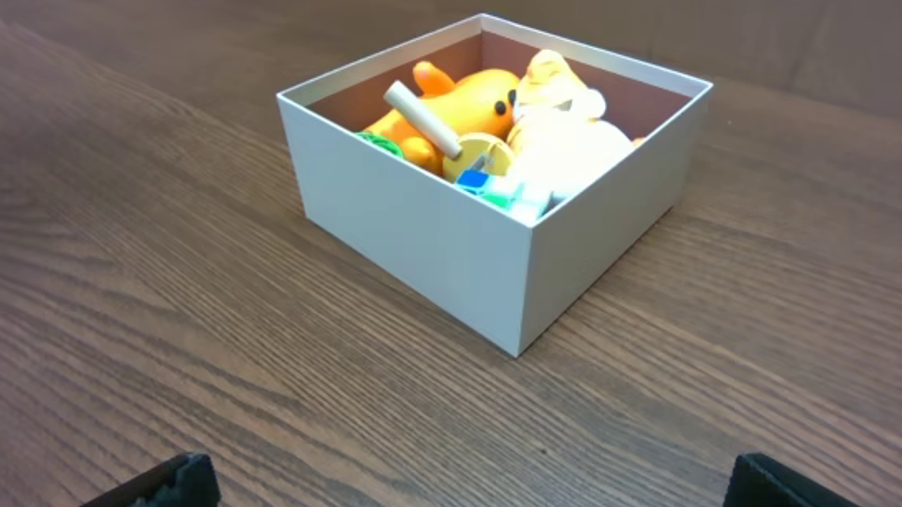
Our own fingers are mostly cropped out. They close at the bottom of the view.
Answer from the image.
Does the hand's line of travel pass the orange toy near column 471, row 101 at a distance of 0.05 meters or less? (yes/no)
yes

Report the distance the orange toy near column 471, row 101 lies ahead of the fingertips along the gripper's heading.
0.326 meters in the pointing direction.

